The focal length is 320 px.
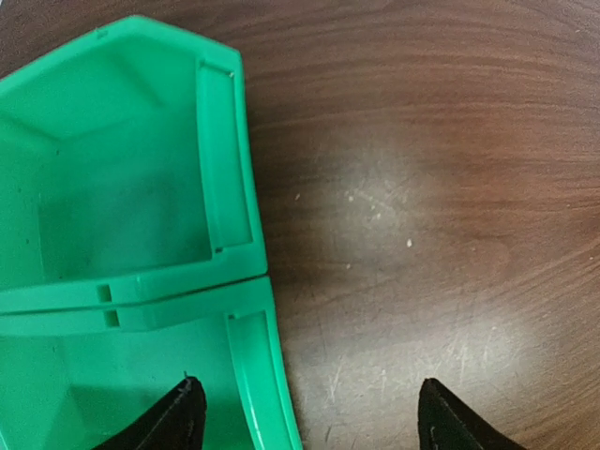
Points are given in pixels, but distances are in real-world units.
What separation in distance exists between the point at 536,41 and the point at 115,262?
0.370 metres

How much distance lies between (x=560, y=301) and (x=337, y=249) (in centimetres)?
18.2

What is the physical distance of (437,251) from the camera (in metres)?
0.183

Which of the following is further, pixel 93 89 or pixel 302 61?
pixel 302 61

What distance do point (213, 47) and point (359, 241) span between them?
0.438ft

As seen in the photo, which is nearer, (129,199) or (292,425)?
(292,425)

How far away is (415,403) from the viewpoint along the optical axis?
7.14 inches

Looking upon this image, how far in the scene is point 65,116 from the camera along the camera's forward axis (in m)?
0.146

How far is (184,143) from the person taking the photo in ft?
0.583

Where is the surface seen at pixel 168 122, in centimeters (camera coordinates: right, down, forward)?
(-8.8, -7.1, 17.7)

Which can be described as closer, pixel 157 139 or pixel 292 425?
pixel 292 425

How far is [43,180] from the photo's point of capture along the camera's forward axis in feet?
0.570

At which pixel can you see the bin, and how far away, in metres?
(142, 187), 0.177 metres

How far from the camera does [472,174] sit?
0.184 m

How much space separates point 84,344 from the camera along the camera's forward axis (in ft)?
0.572

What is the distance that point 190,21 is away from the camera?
0.179 meters

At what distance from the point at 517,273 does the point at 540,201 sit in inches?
2.21

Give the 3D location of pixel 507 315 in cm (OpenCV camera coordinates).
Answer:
(13.8, 5.6, 18.4)
